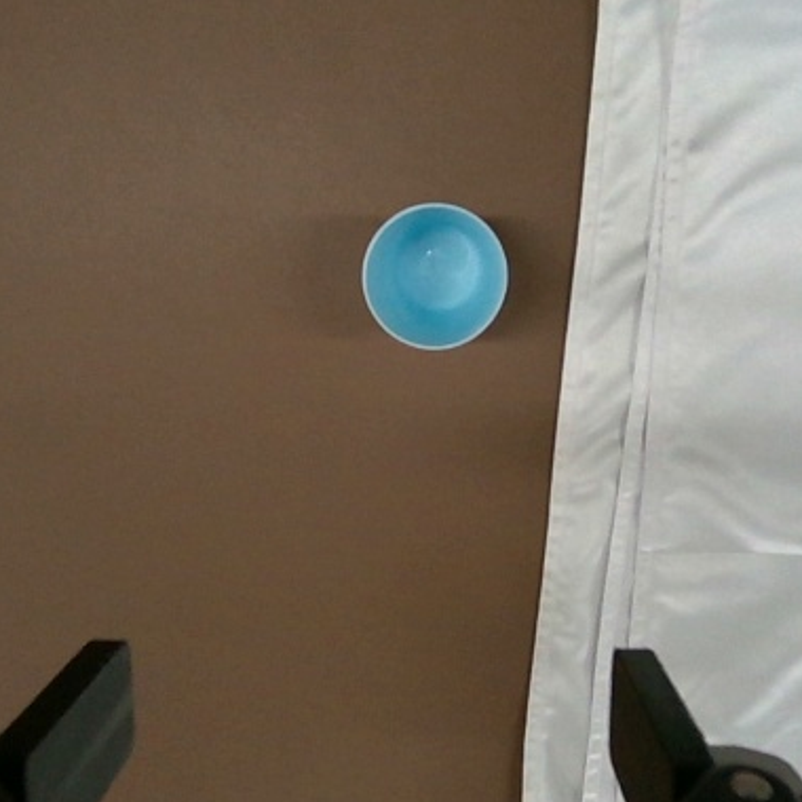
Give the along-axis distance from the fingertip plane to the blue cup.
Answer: around 35.2 centimetres
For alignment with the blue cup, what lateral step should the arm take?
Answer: 1.5 centimetres right
